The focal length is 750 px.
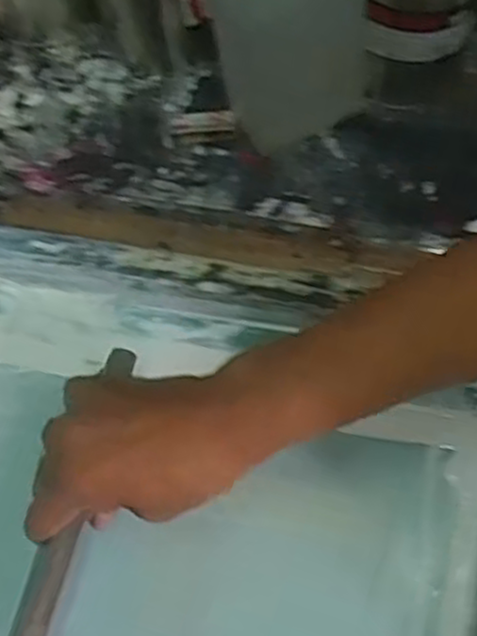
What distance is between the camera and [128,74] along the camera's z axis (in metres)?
0.656

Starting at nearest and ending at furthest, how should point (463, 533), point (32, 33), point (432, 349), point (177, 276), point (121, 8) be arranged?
point (432, 349) → point (463, 533) → point (177, 276) → point (121, 8) → point (32, 33)

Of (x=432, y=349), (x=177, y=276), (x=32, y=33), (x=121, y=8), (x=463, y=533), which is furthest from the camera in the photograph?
(x=32, y=33)

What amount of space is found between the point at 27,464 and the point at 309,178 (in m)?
0.296

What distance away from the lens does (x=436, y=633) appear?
1.436ft

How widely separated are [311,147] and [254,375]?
28.7 cm

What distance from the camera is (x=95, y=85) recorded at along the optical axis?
25.87 inches

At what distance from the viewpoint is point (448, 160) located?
59.2cm

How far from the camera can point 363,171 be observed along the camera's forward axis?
1.946 feet

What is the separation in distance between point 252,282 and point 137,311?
0.307 feet

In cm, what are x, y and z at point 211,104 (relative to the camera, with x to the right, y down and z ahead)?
(-1.9, -17.3, 64.0)

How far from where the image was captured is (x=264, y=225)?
58.2 centimetres

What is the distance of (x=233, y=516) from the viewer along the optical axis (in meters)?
0.474

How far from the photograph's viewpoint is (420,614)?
17.46 inches

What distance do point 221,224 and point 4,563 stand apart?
0.282m

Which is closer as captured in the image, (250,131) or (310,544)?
(310,544)

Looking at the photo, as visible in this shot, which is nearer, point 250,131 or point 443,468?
point 443,468

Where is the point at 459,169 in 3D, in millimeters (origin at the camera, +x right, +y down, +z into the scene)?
(175, -117, 589)

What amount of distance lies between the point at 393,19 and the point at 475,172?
130 millimetres

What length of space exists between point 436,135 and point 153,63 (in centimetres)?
23.8

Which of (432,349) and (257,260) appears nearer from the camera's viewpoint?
(432,349)

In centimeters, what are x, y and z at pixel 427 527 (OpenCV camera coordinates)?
(12.2, 13.4, 46.5)

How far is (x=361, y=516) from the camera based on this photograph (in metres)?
0.472
